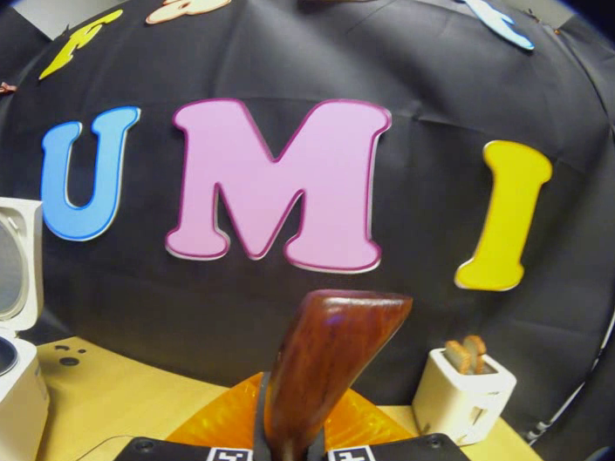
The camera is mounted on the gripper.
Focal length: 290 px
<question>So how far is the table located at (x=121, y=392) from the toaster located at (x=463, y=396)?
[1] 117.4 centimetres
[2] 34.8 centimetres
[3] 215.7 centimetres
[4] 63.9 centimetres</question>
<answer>[4] 63.9 centimetres</answer>
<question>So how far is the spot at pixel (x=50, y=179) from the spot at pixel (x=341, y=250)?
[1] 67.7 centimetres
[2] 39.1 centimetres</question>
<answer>[1] 67.7 centimetres</answer>
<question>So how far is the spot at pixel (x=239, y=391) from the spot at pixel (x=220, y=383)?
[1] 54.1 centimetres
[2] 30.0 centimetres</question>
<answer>[1] 54.1 centimetres</answer>
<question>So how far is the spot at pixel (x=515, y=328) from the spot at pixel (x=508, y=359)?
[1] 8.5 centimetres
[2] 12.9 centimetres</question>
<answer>[1] 8.5 centimetres</answer>
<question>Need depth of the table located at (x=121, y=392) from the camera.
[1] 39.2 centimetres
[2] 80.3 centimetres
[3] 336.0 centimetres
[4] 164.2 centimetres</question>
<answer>[1] 39.2 centimetres</answer>
